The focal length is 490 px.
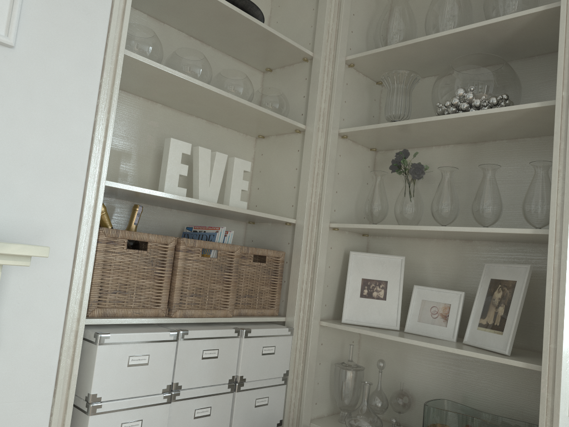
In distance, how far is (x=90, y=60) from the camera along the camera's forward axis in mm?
1381

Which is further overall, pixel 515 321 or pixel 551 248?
pixel 515 321

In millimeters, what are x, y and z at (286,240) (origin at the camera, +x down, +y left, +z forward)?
(116, -8, 2130)

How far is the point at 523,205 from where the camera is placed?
170cm

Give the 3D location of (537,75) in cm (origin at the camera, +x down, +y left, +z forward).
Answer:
(-54, -98, 191)

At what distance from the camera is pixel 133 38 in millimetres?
1588

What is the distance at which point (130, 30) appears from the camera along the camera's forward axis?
1596 millimetres

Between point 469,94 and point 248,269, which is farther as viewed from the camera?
point 248,269

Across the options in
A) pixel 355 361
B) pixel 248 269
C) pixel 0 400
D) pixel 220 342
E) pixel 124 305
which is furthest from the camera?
pixel 355 361

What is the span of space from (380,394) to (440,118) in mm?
1138

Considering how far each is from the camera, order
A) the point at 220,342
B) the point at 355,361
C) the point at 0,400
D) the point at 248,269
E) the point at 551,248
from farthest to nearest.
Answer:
the point at 355,361
the point at 248,269
the point at 220,342
the point at 551,248
the point at 0,400

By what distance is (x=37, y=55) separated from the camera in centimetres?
128

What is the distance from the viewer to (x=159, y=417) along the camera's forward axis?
59.7 inches

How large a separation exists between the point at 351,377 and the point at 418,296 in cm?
43

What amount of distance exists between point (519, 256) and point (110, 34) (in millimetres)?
1605

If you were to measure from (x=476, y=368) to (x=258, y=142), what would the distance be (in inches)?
53.3

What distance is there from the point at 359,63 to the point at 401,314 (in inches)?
44.0

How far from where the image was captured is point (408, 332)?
1.93 metres

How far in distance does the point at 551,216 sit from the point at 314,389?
115 cm

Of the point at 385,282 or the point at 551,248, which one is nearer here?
the point at 551,248

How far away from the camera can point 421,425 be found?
202cm

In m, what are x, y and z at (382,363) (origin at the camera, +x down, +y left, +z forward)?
(0.63, -0.41, 2.06)

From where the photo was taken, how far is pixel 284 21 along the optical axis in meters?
2.35
